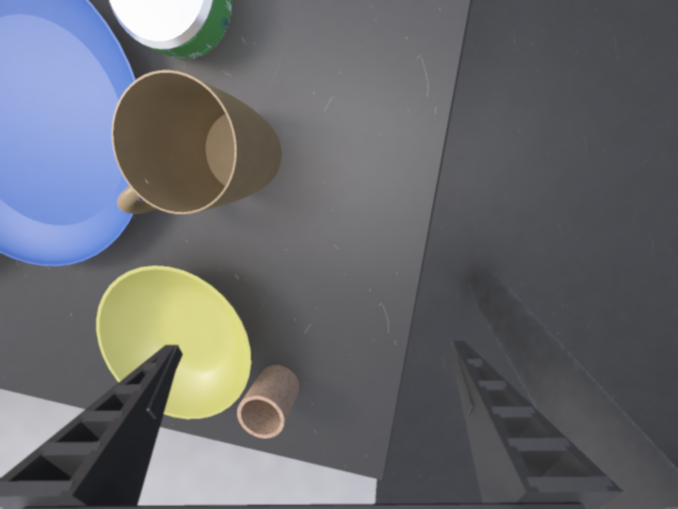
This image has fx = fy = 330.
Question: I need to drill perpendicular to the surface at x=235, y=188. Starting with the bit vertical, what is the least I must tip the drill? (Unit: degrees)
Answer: 89

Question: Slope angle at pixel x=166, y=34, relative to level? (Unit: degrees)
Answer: 1

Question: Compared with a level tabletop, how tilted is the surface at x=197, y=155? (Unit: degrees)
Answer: 82

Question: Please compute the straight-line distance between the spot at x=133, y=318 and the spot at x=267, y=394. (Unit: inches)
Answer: 6.3

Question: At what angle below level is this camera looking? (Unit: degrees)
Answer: 73

